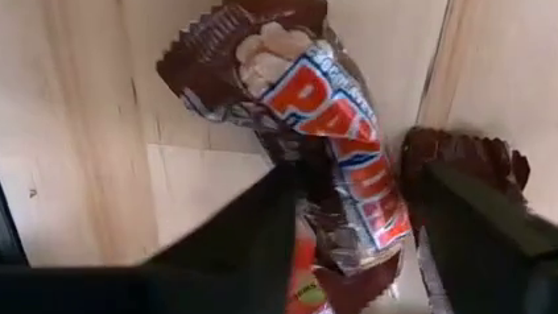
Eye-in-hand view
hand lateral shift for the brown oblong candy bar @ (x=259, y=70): Left: 0.024m
